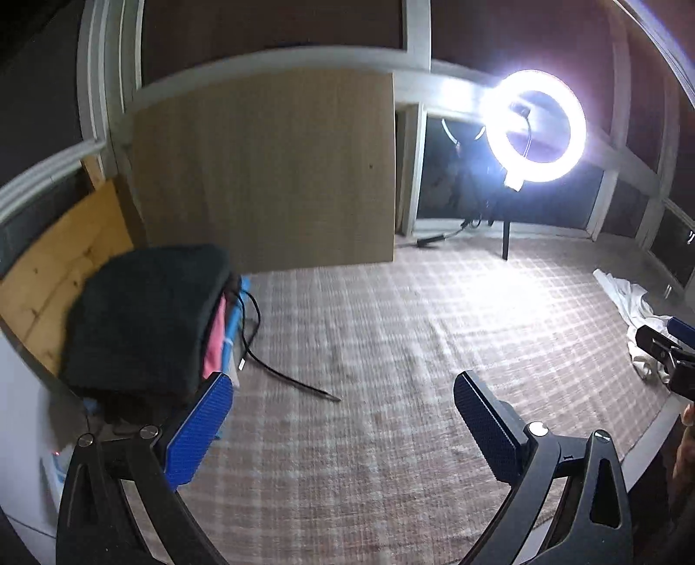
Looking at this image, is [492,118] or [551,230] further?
[551,230]

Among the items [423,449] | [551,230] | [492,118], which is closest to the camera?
[423,449]

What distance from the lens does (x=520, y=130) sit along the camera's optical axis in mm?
457

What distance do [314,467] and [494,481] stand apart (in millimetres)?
229

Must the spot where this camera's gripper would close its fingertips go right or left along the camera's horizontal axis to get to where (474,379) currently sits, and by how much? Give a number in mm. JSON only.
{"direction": "right", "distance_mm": 52}

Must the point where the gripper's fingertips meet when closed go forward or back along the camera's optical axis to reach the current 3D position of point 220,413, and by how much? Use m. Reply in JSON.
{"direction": "back", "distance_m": 0.036}

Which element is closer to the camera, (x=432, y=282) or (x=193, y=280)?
(x=193, y=280)

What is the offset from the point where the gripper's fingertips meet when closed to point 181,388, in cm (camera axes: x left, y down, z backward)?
(16.2, 5.9, -8.8)

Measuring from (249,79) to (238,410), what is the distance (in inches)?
20.82

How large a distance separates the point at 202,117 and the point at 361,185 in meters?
0.33

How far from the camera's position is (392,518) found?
218mm

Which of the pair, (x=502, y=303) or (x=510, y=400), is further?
(x=502, y=303)

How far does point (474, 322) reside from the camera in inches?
17.43

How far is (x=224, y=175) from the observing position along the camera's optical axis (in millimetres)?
419

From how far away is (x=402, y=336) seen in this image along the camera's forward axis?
42.2cm

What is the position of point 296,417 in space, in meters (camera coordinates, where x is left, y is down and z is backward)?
(0.063, 0.159, -0.318)

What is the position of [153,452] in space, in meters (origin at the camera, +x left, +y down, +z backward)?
(0.056, 0.046, -0.052)

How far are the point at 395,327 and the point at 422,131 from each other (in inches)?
16.55

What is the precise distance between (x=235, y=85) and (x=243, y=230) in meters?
0.28

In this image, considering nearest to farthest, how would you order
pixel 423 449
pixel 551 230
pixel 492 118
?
pixel 423 449, pixel 492 118, pixel 551 230

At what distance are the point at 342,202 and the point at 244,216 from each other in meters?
0.19

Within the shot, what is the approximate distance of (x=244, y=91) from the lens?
34.1 cm

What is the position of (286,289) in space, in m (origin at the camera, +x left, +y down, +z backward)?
(0.113, -0.010, -0.504)

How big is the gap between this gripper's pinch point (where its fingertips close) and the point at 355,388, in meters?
0.24

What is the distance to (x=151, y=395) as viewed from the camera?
0.22 meters

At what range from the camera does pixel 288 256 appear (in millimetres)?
529

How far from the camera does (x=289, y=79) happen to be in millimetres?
344
